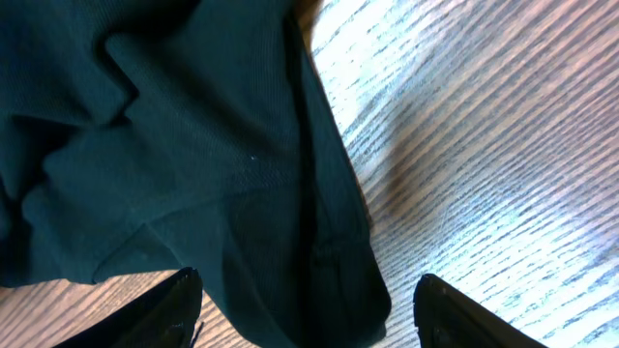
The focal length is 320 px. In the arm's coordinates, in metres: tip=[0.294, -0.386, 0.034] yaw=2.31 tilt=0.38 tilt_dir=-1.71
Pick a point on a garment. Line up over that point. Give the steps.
Garment: pixel (175, 164)
Going straight down, the gripper lands at: (326, 250)
Offset right in the image ≈ -0.056 m
Offset up in the image ≈ 0.032 m
Image right, in the arm's axes = (cos(yaw), sin(yaw)) = (cos(2.31), sin(2.31)) = (-0.674, 0.739)
Image up, in the arm's axes = (-sin(yaw), cos(yaw)) = (-0.739, -0.674)
Move = offset right × image right + offset up × image up = -0.056 × (-0.674, 0.739) + 0.032 × (-0.739, -0.674) = (0.014, -0.063) m
New position = tip + move = (0.294, -0.386) + (0.014, -0.063) = (0.308, -0.449) m
Distance to move = √(0.014² + (-0.063)²) = 0.065 m
Lined up to begin with (within 0.02 m)? 0.065 ≥ 0.02, so no
